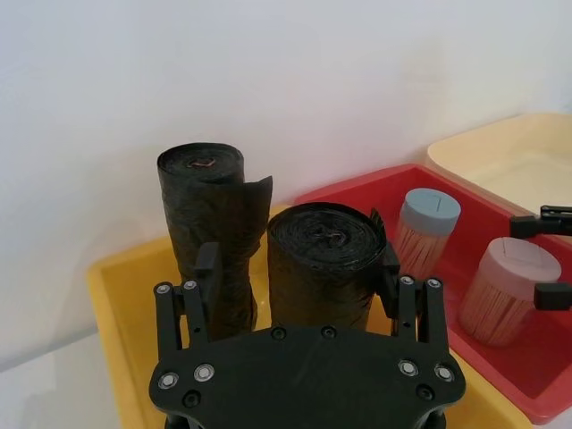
Given the spot at pixel (228, 97) and the spot at pixel (229, 191), return the one closer to the camera. the spot at pixel (229, 191)
Estimate depth: the spot at pixel (240, 365). I need it in m. 0.11 m
Order the spot at pixel (172, 330) and the spot at pixel (167, 160) by distance to the camera: which is closest? the spot at pixel (172, 330)
